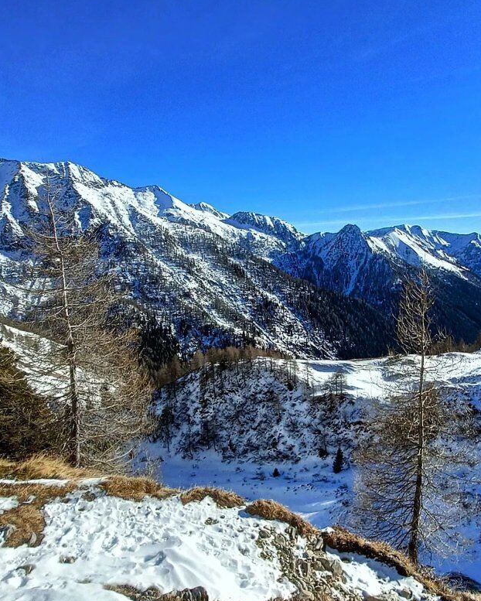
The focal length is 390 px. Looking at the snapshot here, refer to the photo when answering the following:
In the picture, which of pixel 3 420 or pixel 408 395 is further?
pixel 3 420

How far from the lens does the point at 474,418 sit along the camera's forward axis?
35260mm

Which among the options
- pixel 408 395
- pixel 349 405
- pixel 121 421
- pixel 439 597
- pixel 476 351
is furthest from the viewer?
pixel 476 351

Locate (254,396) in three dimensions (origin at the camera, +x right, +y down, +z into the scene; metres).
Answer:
(2.72, 16.61, 63.95)

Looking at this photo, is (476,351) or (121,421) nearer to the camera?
(121,421)

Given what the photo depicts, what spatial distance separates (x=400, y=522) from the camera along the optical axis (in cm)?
1532

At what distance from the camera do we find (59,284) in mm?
16821

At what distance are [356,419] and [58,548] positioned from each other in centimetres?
4807

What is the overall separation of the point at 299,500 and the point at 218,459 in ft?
73.9

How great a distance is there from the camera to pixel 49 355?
53.9 ft

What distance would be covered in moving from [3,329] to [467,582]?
1071 inches

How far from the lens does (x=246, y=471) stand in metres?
50.3

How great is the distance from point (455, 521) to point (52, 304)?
25750 millimetres

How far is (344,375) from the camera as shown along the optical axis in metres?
63.0

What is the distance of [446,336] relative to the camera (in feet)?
42.7

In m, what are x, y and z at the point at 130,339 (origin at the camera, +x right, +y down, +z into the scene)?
(-5.20, 2.11, 19.45)

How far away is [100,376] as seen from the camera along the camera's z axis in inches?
678

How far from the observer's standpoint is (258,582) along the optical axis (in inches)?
267

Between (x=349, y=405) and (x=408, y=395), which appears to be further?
(x=349, y=405)

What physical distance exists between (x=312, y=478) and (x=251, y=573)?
130 ft

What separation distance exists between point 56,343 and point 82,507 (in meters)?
8.35

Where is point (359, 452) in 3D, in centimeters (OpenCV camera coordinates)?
(584, 755, 1777)

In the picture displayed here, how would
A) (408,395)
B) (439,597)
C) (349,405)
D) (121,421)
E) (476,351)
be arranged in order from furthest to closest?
(476,351)
(349,405)
(121,421)
(408,395)
(439,597)
